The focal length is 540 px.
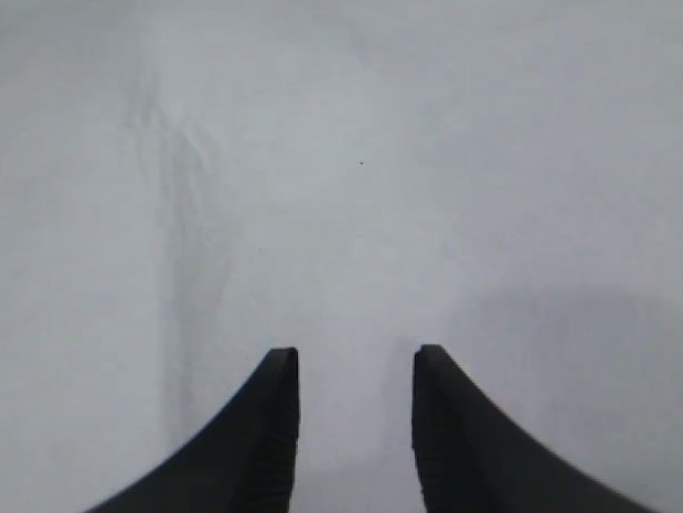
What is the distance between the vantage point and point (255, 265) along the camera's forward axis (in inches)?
9.51

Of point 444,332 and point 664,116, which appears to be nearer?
point 444,332

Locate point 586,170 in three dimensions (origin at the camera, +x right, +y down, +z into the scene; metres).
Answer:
(0.111, -0.039, 0.243)

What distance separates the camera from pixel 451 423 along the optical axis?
90 mm

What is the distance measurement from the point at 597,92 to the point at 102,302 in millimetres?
257

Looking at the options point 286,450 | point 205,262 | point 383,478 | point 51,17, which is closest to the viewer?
point 286,450

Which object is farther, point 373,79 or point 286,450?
point 373,79

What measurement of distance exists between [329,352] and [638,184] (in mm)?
152

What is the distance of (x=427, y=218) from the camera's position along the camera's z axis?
0.791 ft

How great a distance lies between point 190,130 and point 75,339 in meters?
0.13

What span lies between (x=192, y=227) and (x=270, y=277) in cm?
5.3

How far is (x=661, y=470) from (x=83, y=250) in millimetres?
250

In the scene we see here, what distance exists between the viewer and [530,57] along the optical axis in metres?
0.29

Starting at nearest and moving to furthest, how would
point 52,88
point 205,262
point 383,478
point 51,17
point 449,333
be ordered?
1. point 383,478
2. point 449,333
3. point 205,262
4. point 52,88
5. point 51,17

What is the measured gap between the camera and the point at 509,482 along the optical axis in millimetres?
71

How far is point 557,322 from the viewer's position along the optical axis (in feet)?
0.67

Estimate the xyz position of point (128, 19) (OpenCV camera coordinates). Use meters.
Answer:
(-0.152, -0.170, 0.388)

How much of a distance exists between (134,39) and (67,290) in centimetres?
20.5

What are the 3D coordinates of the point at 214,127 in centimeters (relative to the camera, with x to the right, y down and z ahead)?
(-7.1, -7.2, 30.3)

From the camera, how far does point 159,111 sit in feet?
1.05

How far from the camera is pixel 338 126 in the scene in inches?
11.32

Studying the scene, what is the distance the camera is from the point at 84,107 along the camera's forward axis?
33.3cm

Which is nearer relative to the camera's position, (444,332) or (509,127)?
(444,332)
